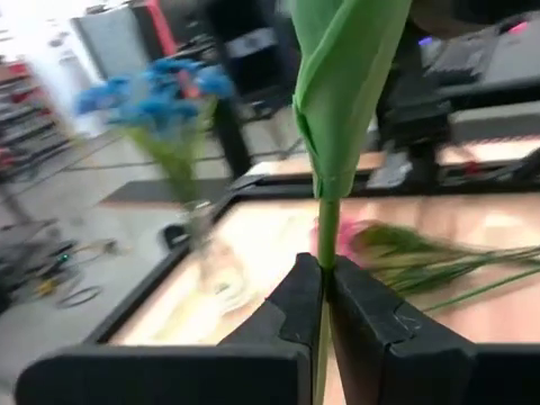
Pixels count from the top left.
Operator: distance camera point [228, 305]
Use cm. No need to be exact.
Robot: 47
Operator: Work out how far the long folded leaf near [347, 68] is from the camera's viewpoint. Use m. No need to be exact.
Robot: 0.07
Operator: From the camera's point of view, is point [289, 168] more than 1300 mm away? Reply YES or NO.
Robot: NO
